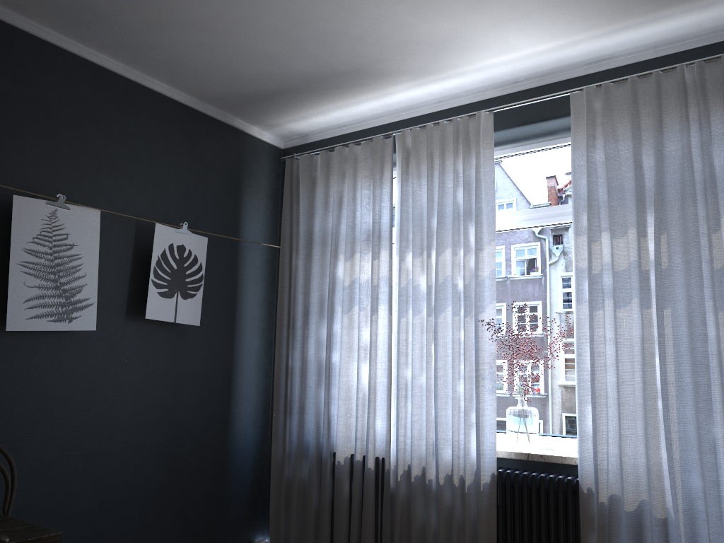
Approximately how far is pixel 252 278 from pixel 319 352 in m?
0.77

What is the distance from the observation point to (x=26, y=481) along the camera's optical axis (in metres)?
3.09

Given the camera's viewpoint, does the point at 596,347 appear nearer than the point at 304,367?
Yes

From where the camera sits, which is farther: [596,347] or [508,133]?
[508,133]

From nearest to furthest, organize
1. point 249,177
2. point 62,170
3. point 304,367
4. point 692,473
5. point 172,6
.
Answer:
point 692,473 < point 172,6 < point 62,170 < point 304,367 < point 249,177

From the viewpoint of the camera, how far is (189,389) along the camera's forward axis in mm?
3957

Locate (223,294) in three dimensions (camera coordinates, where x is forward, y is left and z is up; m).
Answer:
(4.24, 0.94, -0.09)

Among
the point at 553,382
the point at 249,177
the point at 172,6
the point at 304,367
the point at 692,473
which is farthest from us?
the point at 249,177

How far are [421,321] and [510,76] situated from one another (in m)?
1.54

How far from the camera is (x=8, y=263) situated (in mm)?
3091

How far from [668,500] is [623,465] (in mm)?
233

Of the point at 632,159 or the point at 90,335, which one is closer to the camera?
the point at 632,159

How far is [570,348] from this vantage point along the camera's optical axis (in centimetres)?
360

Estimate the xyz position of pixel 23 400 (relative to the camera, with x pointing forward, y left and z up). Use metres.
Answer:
(3.11, 1.68, -0.59)

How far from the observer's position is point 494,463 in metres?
3.39

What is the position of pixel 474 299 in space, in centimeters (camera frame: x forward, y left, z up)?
(358, -64, -10)

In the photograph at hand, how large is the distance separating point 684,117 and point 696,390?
4.26ft

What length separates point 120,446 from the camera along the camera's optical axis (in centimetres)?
353

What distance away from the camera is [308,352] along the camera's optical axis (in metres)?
4.23

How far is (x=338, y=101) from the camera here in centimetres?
410

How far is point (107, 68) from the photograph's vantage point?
3.61 m

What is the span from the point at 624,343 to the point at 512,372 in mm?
864

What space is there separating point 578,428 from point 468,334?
0.75 metres
